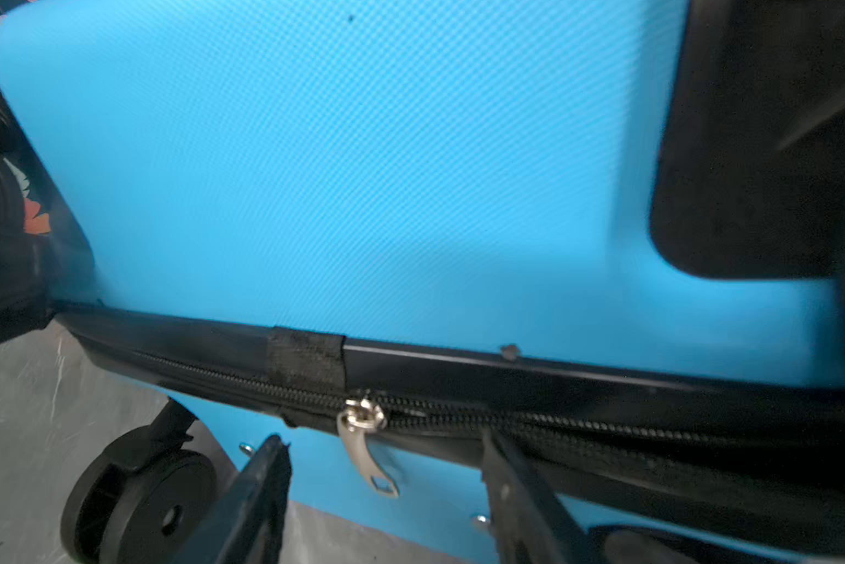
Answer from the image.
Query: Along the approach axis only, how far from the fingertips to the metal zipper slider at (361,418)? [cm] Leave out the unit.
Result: 1.2
